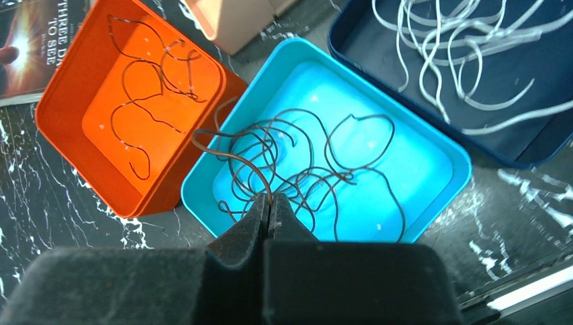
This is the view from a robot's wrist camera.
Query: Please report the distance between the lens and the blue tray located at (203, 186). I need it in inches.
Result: 12.0in.
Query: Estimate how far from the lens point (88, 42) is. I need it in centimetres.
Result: Depth: 32.5cm.
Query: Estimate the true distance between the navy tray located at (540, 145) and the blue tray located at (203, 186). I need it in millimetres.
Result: That's roughly 293mm.
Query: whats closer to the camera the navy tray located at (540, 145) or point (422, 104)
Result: Pretty sure it's the navy tray located at (540, 145).
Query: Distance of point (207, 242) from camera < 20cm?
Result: no
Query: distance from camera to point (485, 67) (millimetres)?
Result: I'd say 249mm.
